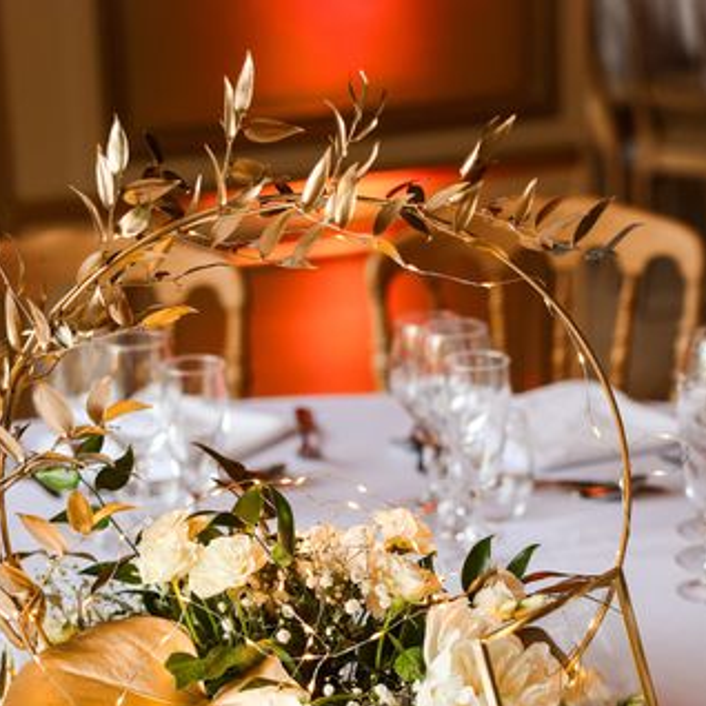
Query: the white napkin at (578, 427) or the wooden chair at (45, 278) nearer to camera
Result: the white napkin
